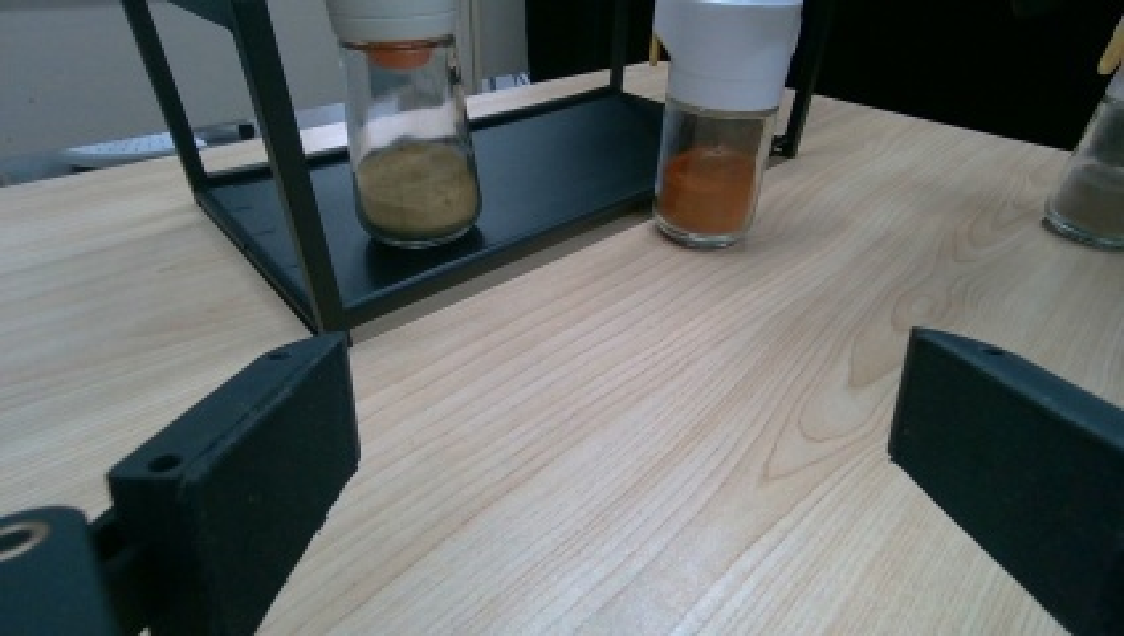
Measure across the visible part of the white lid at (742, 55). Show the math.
True span ≈ 6.0 cm
Endpoints: (672, 55), (791, 55)
Apparent span = 791 - 672 = 119 px
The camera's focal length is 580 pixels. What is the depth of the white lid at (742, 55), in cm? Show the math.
Depth = focal length * true span / apparent span = 580 * 6.0 / 119 = 29.2 cm
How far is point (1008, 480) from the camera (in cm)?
7.6
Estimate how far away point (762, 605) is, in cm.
17.4
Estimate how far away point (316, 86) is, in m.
1.576
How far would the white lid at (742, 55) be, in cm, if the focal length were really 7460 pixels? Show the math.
Depth = focal length * true span / apparent span = 7460 * 6.0 / 119 = 376.1 cm
